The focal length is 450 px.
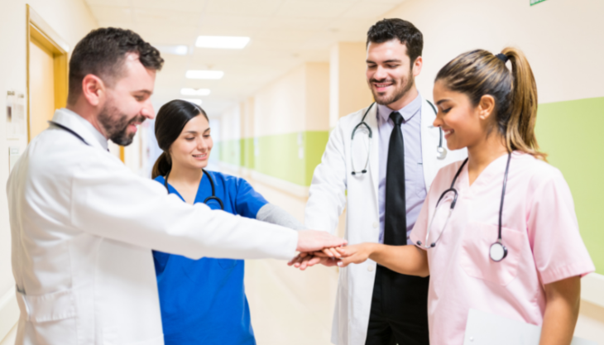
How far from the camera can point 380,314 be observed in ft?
5.57

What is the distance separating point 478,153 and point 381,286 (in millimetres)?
690

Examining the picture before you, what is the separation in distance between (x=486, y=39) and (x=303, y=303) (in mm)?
2614

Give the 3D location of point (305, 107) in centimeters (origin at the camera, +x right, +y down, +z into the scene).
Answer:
(6, -99, 692)

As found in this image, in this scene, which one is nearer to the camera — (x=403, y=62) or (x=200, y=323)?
(x=200, y=323)

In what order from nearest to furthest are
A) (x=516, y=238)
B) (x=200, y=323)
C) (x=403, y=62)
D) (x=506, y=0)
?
(x=516, y=238) → (x=200, y=323) → (x=403, y=62) → (x=506, y=0)

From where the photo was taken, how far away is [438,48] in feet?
11.7

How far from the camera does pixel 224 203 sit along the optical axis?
1.63 m

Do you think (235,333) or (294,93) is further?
(294,93)

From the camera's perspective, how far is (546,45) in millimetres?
2441

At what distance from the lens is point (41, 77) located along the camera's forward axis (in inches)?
124

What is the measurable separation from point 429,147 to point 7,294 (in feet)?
6.20

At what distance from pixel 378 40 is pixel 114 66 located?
1035 mm

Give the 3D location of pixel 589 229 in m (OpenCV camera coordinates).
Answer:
(1.42, 0.28, 2.22)

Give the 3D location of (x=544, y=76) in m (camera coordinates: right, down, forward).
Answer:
(1.33, -0.53, 2.46)

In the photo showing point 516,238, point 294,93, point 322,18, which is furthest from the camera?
point 294,93

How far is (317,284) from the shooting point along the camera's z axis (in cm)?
461

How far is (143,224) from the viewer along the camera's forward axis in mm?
1010

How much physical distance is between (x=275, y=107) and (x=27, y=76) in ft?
22.1

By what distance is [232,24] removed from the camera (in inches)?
187

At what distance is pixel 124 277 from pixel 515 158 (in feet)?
3.37

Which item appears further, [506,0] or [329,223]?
[506,0]

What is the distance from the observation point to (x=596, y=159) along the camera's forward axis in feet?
7.08
